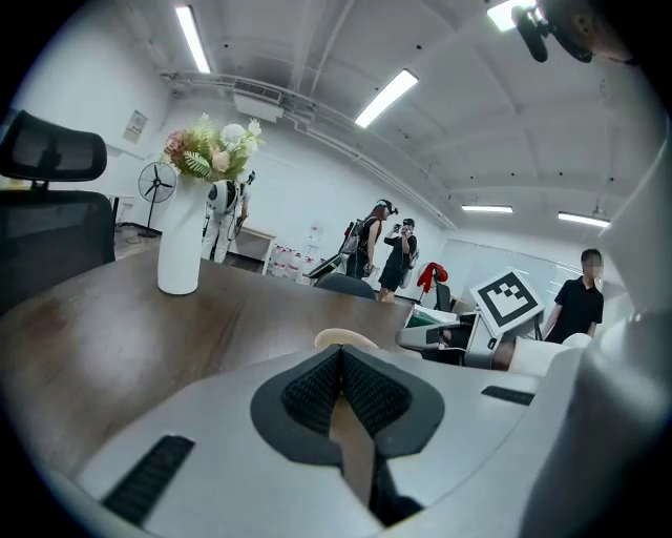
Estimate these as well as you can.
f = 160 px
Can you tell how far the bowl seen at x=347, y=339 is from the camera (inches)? It's roughly 10.8 inches from the lens.
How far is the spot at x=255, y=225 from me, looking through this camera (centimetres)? Estimated at 281.1 centimetres.
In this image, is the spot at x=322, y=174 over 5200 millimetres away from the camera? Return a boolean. false
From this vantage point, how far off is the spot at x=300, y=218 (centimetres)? Somewhere near 306.7 centimetres.
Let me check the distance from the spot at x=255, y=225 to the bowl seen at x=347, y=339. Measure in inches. About 123.2 inches, straight-line.
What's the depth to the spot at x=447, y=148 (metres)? Around 2.440 metres.
